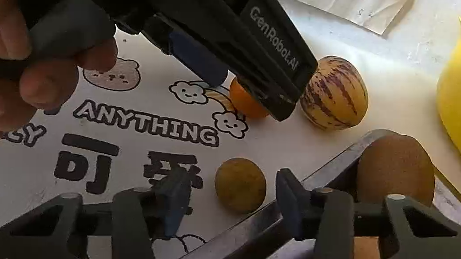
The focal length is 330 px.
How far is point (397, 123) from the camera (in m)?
0.28
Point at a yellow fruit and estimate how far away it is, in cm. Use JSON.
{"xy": [335, 100], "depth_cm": 20.9}
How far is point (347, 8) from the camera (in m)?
0.32
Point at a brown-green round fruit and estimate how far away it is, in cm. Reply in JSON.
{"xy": [241, 184], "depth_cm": 16.0}
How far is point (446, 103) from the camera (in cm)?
28.4
